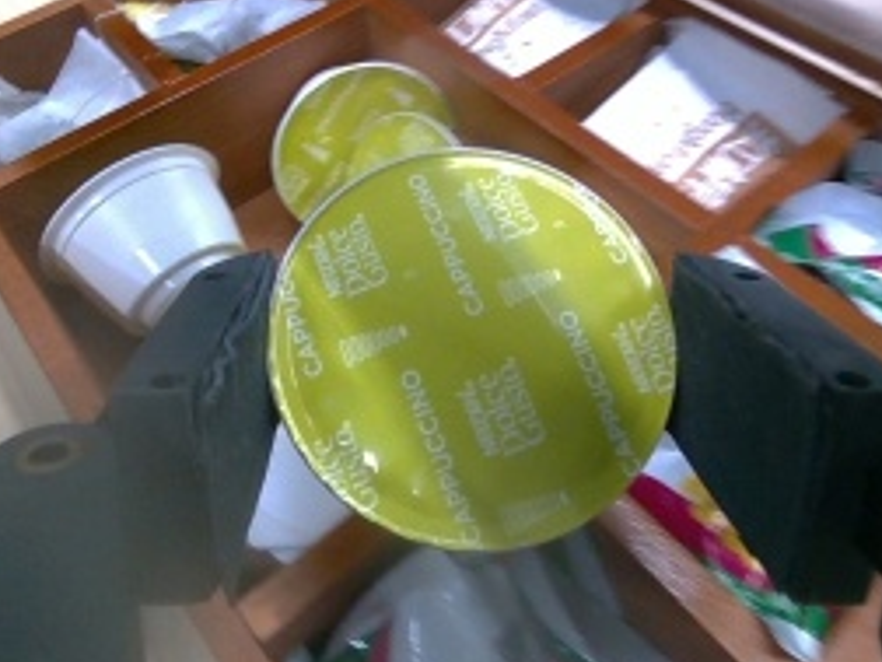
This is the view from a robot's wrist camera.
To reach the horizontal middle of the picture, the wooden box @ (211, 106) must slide right.
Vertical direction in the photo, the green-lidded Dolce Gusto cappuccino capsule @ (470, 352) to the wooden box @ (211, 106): up.
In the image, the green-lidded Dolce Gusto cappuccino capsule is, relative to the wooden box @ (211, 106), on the right.
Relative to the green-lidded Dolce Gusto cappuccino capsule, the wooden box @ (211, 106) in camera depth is farther.
